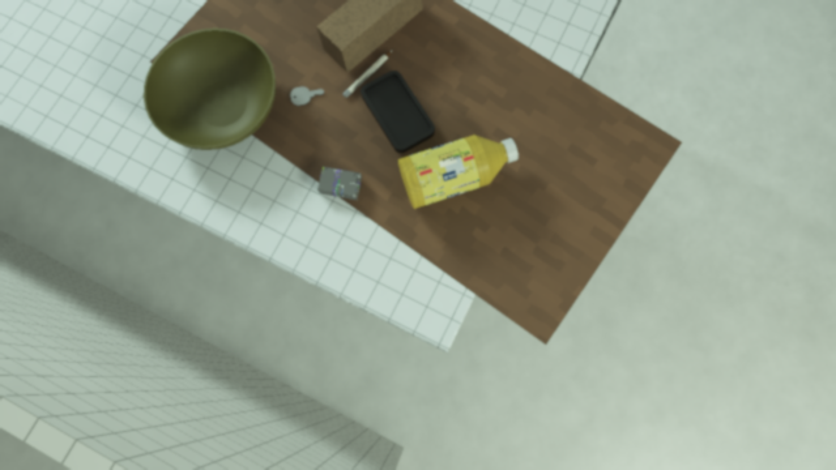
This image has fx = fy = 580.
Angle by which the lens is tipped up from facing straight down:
14°
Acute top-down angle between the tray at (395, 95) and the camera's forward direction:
27°
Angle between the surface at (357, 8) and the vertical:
90°
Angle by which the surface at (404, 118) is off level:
0°
